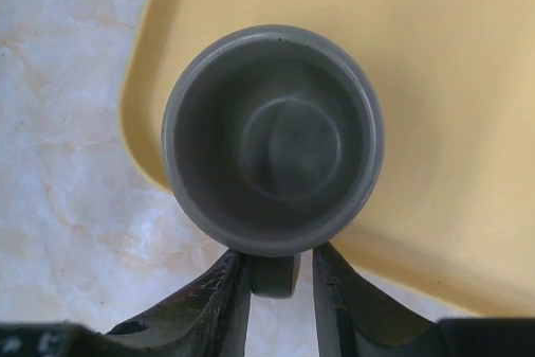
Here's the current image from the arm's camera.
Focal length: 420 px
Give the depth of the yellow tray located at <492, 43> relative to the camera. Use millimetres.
159 millimetres from the camera.
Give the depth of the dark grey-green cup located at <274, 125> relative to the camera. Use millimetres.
152 millimetres from the camera.
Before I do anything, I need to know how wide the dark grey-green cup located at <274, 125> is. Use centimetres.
6.7 centimetres
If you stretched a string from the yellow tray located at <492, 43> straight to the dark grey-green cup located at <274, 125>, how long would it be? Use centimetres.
approx 9.1 centimetres
